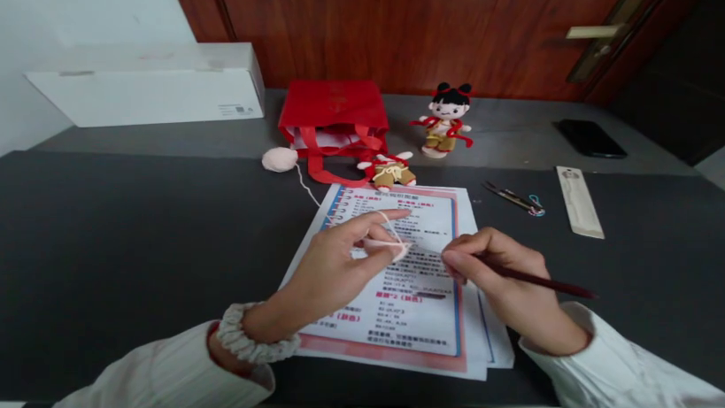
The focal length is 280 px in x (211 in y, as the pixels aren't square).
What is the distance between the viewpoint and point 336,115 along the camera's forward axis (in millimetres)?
476

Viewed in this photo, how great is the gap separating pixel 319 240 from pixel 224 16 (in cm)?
76.5

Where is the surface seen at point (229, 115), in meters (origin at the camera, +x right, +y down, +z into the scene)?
(-0.274, -0.244, 0.584)

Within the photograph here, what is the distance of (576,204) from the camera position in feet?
1.353

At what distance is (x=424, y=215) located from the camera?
392 millimetres

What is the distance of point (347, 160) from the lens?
1.599ft

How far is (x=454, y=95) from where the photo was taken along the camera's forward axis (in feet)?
1.376

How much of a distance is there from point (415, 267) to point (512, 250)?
0.147 m

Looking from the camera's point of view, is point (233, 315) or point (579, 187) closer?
point (233, 315)

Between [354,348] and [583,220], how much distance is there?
1.230 ft

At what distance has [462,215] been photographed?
1.293 feet

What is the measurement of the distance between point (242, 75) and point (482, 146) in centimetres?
49.1

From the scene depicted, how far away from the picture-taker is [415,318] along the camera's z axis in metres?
0.284

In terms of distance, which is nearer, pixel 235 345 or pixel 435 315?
pixel 235 345

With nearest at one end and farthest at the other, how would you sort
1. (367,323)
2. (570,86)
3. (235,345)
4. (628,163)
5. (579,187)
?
1. (235,345)
2. (367,323)
3. (579,187)
4. (628,163)
5. (570,86)

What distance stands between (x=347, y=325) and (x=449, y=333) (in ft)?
0.322

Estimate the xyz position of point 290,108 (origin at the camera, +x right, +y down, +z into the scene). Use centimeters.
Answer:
(-12.3, -21.7, 47.7)

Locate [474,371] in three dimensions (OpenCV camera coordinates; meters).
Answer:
(0.098, 0.193, 0.247)

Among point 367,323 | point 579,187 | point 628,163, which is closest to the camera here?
point 367,323

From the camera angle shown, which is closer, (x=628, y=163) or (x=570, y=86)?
(x=628, y=163)

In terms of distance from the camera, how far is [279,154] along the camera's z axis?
43.9cm

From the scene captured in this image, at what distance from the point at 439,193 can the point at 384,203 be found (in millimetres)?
91

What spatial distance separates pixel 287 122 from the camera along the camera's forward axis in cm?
45.9
